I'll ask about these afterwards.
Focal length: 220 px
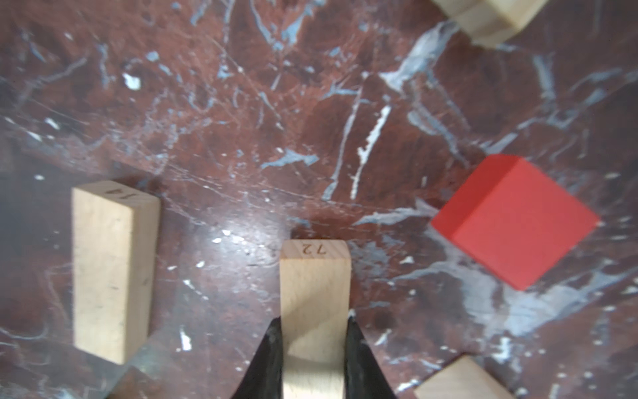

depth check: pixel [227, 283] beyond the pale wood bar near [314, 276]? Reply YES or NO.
YES

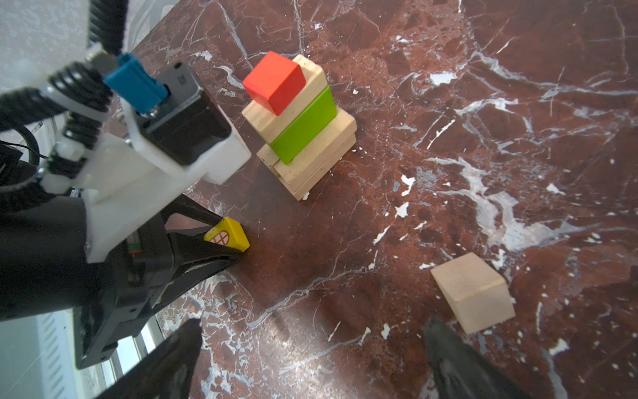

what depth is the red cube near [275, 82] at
The red cube near [275, 82] lies at roughly 14.1 centimeters from the camera.

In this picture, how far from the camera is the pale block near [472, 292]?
The pale block near [472, 292] appears at a camera distance of 12.8 centimeters.

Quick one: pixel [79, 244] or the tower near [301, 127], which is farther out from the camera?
Between the tower near [301, 127] and pixel [79, 244], the more distant from the lens is the tower near [301, 127].

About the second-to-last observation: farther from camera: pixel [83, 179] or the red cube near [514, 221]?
Seen from the camera, of pixel [83, 179] and the red cube near [514, 221] the further one is pixel [83, 179].

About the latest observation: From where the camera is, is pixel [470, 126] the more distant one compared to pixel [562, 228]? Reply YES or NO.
YES

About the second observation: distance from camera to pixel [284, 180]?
Pixel [284, 180] has a depth from the camera of 20.5 centimeters.

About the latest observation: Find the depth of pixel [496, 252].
Pixel [496, 252] is at a depth of 14.8 centimeters.

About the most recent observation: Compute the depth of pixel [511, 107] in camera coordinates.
From where the picture was taken, pixel [511, 107] is about 17.6 centimeters away.

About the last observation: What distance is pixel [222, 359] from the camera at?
The camera is separated from pixel [222, 359] by 18.3 centimeters.

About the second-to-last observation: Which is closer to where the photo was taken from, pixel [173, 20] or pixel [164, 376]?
Of pixel [173, 20] and pixel [164, 376], the lower depth value goes to pixel [173, 20].

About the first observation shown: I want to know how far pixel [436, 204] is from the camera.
The range from the camera to pixel [436, 204] is 8.4 centimeters.

